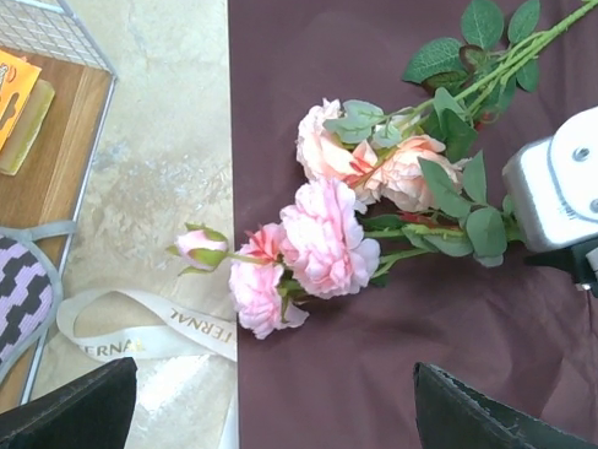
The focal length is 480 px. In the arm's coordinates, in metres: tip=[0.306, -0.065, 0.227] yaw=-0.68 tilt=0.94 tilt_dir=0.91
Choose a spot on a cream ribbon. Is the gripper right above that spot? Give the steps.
Cream ribbon: pixel (189, 331)
Going straight down, the gripper lands at: (291, 351)
Offset right in the image: about -0.076 m
Offset up in the image: about 0.014 m
Image right, in the arm's axes = (cos(yaw), sin(yaw)) = (cos(-0.68), sin(-0.68)) = (0.778, -0.629)
Image up, in the arm's axes = (-sin(yaw), cos(yaw)) = (0.629, 0.778)
Move = offset right * image right + offset up * image up = -0.076 * (0.778, -0.629) + 0.014 * (0.629, 0.778) = (-0.050, 0.059) m
Goal = tip + move = (0.306, -0.065) + (-0.050, 0.059) = (0.256, -0.006) m
Distance to move = sqrt((-0.050)^2 + 0.059^2) = 0.077 m
Lined up (within 0.02 m)? 0.077 >= 0.02, so no
